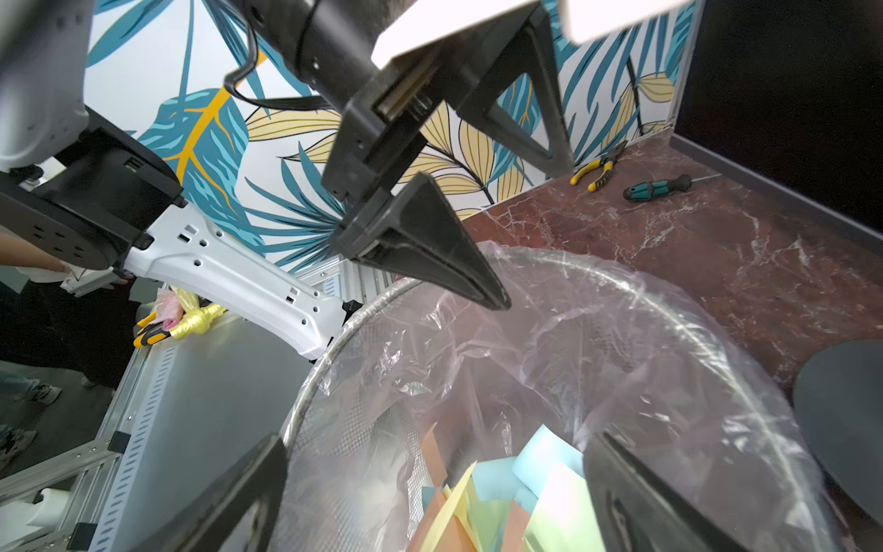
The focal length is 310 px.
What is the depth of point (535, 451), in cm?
29.2
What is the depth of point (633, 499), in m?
0.07
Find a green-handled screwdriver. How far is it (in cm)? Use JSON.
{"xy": [648, 190], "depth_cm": 52.5}
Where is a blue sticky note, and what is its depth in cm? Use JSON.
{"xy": [547, 449], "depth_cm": 28.8}
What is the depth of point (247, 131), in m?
0.50
